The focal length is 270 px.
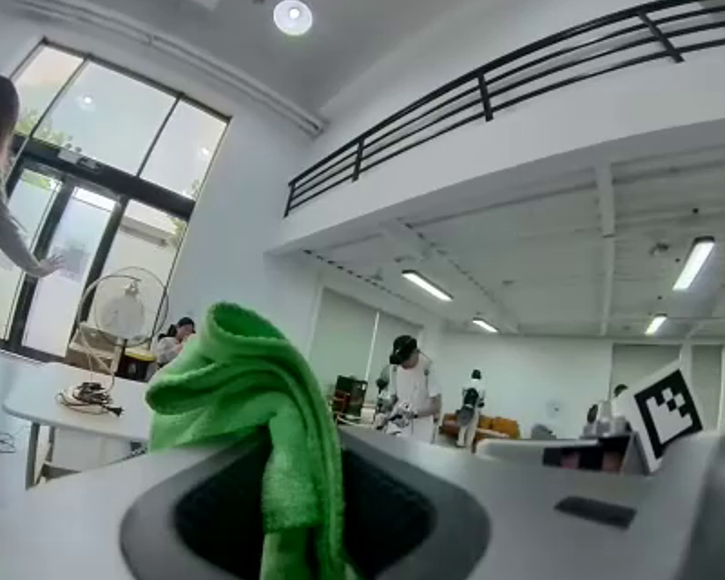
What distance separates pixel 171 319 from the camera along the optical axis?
9.998 feet

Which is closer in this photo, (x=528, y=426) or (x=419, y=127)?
(x=419, y=127)

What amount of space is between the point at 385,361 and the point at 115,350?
516.4 centimetres

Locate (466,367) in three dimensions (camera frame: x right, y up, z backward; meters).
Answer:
(2.746, -1.962, -7.101)

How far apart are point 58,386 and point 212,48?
17.256ft

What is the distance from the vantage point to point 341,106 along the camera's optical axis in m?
4.260

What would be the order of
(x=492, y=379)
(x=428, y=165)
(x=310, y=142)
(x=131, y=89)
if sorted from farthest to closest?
(x=492, y=379)
(x=310, y=142)
(x=131, y=89)
(x=428, y=165)

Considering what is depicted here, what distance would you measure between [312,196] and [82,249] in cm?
330.4

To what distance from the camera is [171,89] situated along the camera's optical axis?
3.164m

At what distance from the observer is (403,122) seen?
9.742 ft

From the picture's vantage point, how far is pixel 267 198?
414.6 centimetres

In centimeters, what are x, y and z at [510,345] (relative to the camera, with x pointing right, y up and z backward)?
(371.6, -133.9, -673.8)

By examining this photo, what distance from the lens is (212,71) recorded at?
3151 millimetres

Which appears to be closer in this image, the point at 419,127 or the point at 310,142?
the point at 419,127

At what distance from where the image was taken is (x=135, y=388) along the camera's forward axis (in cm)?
82.7

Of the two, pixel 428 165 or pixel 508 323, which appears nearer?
pixel 428 165

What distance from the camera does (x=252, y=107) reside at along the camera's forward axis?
3924 millimetres

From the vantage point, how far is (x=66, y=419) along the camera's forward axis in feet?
1.240

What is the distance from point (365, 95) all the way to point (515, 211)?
9.712 ft

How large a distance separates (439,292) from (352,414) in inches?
102.11

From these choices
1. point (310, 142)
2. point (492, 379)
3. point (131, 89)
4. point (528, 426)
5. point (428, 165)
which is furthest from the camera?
point (492, 379)

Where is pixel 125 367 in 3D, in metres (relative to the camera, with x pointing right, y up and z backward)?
(-2.602, -0.899, -2.278)

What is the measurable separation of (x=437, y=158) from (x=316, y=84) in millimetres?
3321
